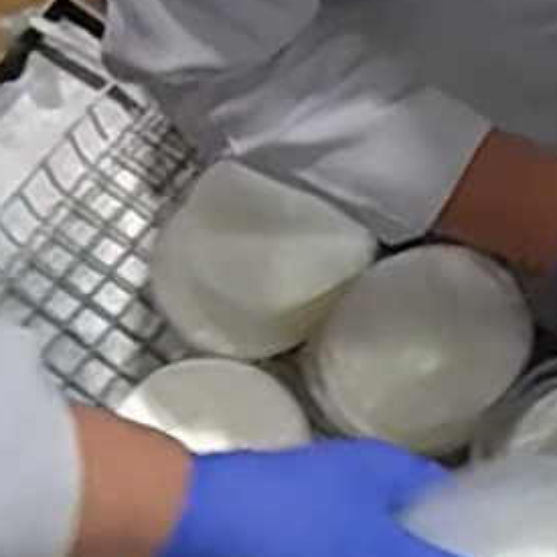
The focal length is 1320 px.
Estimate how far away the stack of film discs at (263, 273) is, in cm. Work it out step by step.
Opposite edges: (302, 190), (195, 351)
Real span ~ 13.4 cm
Span in pixels = sqrt((302 - 195)**2 + (351 - 190)**2) = 193 px
Distance = focal length * real span / span in pixels = 1320 * 13.4 / 193 = 91.6 cm
